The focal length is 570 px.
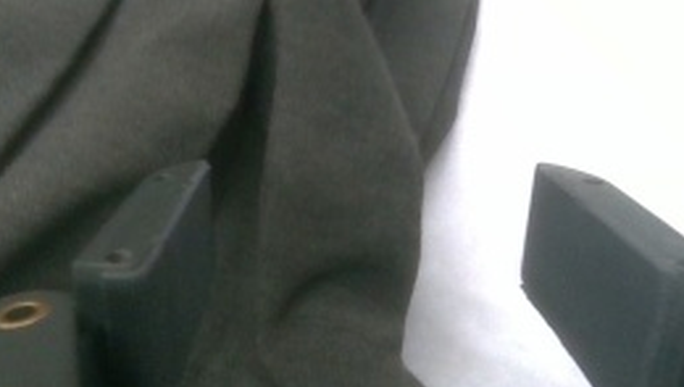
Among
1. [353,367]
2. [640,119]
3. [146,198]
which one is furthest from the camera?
[640,119]

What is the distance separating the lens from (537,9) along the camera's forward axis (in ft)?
0.605

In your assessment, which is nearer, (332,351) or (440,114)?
(332,351)

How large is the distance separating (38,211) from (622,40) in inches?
6.66

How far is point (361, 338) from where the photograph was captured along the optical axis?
11.2 centimetres

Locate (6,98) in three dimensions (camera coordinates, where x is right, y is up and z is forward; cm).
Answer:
(-8.2, 2.3, 13.5)

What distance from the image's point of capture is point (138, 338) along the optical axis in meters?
0.068

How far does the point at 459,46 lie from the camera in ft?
0.580

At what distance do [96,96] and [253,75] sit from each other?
0.038 meters

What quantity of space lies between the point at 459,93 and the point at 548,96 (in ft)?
0.087

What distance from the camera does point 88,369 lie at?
0.063 metres

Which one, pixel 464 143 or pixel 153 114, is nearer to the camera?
pixel 153 114

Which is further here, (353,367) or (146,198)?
(353,367)

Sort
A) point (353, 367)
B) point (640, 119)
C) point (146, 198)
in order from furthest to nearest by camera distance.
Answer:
point (640, 119)
point (353, 367)
point (146, 198)

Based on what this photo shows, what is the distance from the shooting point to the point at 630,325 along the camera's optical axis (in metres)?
0.082

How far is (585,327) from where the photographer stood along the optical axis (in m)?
0.092

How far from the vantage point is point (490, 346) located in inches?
6.05

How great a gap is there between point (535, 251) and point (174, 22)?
97 millimetres

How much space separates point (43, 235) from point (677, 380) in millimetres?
122

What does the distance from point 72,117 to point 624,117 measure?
0.491 ft

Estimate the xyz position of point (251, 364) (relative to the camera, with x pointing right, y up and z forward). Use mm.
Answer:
(-20, -37, 125)

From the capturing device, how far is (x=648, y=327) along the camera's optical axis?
79 mm

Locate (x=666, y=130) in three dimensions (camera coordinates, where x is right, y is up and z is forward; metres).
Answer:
(0.092, 0.018, 0.164)
